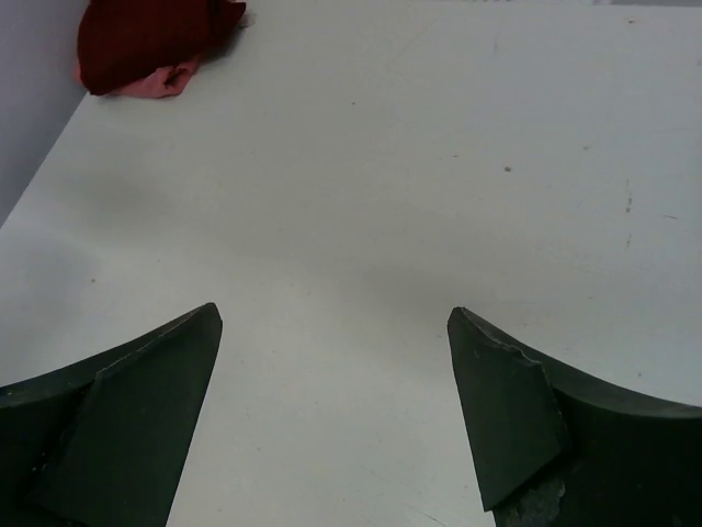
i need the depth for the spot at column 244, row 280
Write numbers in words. forty-nine centimetres
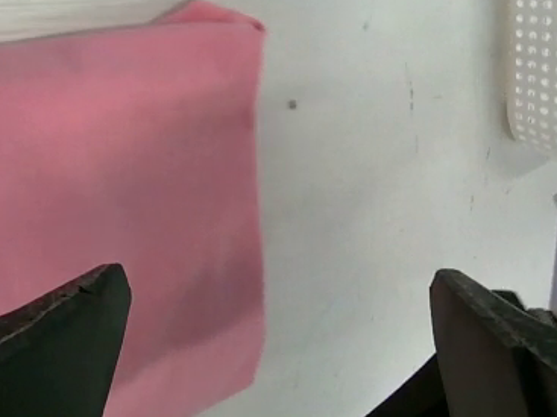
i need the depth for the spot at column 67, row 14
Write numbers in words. twenty-four centimetres
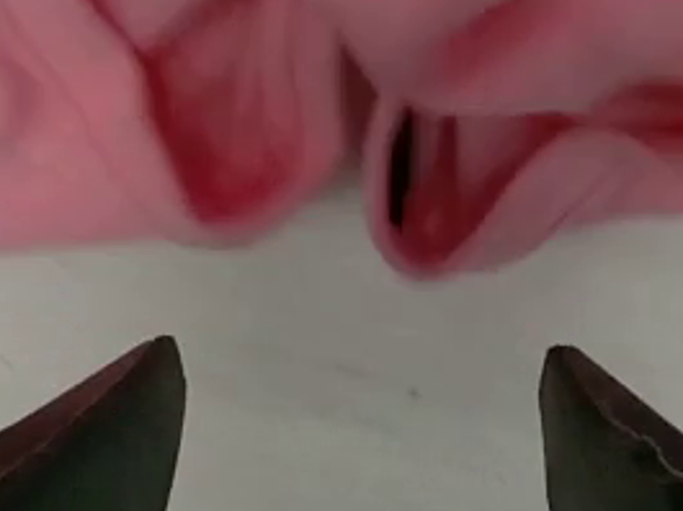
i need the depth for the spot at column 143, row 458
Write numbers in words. thirteen centimetres
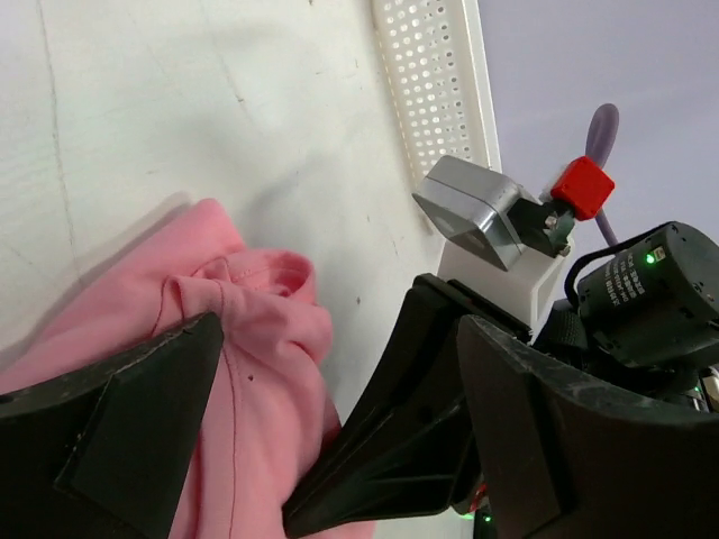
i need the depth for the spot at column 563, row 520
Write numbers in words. eight centimetres
